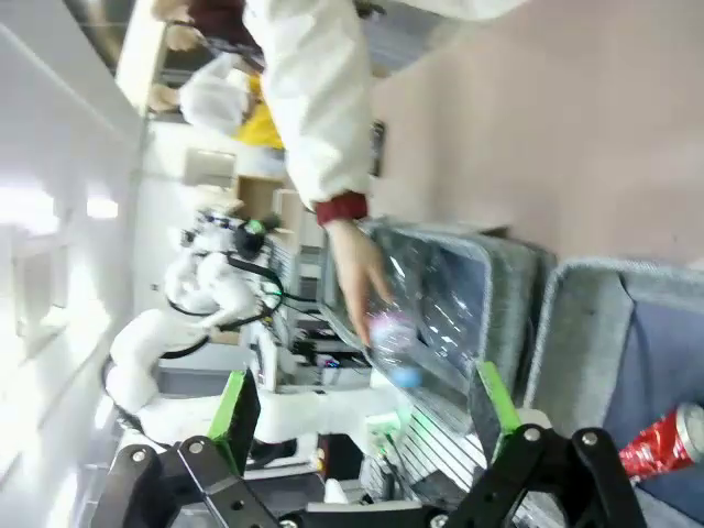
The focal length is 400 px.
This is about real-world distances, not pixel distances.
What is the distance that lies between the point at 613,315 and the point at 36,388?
3231 millimetres

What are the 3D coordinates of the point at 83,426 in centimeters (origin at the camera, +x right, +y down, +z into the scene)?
(-257.9, 148.1, 300.6)

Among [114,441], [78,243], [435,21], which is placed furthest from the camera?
[114,441]

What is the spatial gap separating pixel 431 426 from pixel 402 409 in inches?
4.92

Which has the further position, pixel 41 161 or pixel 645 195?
pixel 41 161

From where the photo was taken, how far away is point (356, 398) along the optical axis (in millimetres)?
984

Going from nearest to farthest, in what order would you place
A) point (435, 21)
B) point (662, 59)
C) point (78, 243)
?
point (662, 59) < point (435, 21) < point (78, 243)

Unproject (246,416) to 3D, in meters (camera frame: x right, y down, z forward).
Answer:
(-0.037, 0.051, 0.130)

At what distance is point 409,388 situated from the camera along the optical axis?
543mm

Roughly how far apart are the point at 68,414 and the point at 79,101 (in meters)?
2.69

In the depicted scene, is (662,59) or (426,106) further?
(426,106)

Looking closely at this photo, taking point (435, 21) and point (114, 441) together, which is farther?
point (114, 441)

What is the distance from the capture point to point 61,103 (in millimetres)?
2290

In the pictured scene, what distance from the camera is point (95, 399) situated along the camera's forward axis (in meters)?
3.45

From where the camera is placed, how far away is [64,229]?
2.72 metres

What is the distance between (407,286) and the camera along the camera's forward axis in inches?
25.25

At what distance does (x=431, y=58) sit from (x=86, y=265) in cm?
384.7

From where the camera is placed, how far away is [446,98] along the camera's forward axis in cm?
61.8

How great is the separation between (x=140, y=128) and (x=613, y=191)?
594.9 cm

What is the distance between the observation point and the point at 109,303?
4.09 metres

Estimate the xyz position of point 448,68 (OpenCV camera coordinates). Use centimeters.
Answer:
(16.3, -34.6, 61.1)

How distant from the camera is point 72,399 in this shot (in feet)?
9.28

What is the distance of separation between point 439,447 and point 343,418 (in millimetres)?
263
